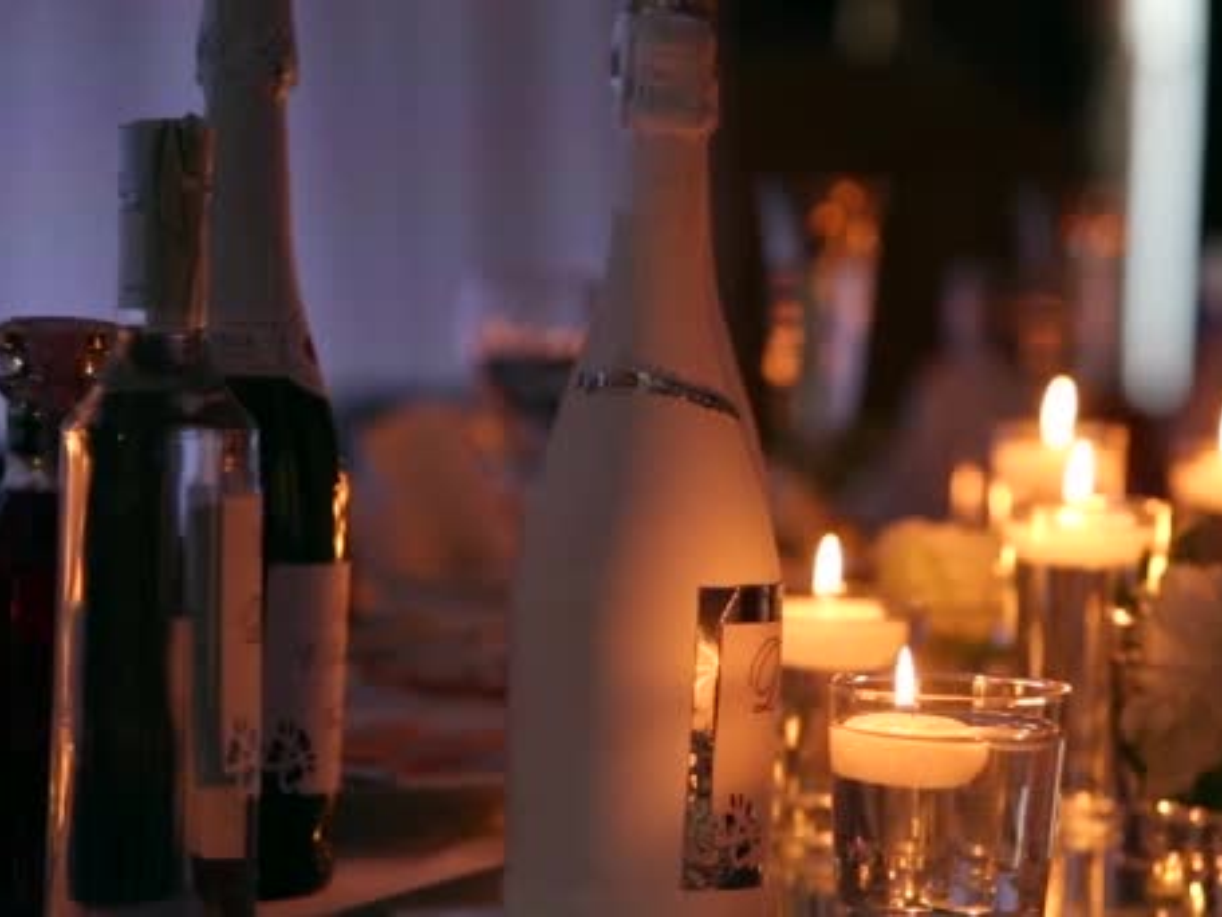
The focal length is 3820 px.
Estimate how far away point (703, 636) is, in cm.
134.9
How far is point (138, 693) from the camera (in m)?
1.249
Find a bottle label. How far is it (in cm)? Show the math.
Pixel: (223, 674)
Edges: (218, 859), (229, 494)
Apparent span = sqrt((229 - 218)^2 + (859 - 494)^2) = 365 px
Actual span: about 12.1 cm
Distance = focal length * actual span / apparent span = 3820 * 12.1 / 365 = 126.6 cm
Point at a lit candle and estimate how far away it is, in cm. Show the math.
Pixel: (907, 744)
Edges: (832, 736), (990, 752)
Apparent span = sqrt((990 - 832)^2 + (752 - 736)^2) = 159 px
Actual span: about 5.7 cm
Distance = focal length * actual span / apparent span = 3820 * 5.7 / 159 = 136.9 cm
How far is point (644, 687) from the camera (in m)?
1.336
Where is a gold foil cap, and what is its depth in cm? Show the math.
Pixel: (164, 218)
Edges: (164, 328), (167, 121)
Apparent span = sqrt((167 - 164)^2 + (328 - 121)^2) = 207 px
Actual span: about 6.8 cm
Distance = focal length * actual span / apparent span = 3820 * 6.8 / 207 = 125.5 cm
